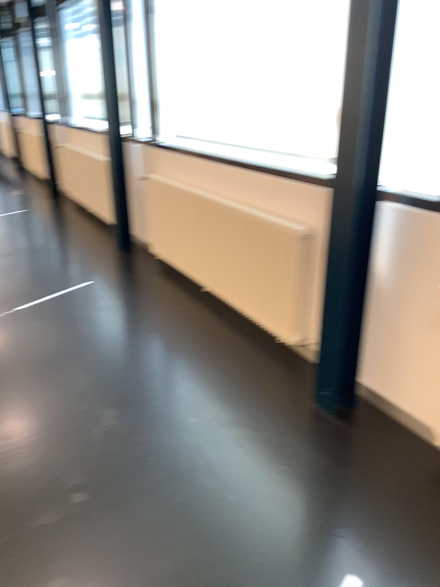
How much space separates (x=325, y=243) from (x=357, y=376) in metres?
0.78

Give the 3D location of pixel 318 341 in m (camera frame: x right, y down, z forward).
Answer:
(0.50, 0.27, 2.43)

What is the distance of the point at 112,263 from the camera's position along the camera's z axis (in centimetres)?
468

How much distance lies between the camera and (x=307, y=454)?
2.26m

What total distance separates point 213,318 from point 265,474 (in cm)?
161

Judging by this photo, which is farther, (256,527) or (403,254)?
(403,254)

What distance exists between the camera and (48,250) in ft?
16.3

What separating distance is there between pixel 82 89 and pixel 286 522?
14.5 feet

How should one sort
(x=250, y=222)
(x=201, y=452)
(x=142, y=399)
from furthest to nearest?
(x=250, y=222) > (x=142, y=399) > (x=201, y=452)

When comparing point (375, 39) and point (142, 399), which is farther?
point (142, 399)

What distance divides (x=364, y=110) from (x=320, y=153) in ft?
0.83

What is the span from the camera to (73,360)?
3.07 meters

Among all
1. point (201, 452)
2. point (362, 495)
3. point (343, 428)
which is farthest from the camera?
point (343, 428)

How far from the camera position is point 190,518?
1.91m

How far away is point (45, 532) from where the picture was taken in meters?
1.86

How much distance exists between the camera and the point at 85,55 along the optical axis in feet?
15.1

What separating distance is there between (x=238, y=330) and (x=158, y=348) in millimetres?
569

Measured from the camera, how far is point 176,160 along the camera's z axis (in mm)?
3844

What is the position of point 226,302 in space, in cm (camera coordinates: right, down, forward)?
(5, 11, 335)

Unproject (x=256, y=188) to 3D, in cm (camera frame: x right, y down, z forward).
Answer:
(23, -61, 301)

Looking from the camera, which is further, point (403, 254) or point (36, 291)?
point (36, 291)

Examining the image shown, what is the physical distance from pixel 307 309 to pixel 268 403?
2.01 feet

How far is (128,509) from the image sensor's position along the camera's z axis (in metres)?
1.96
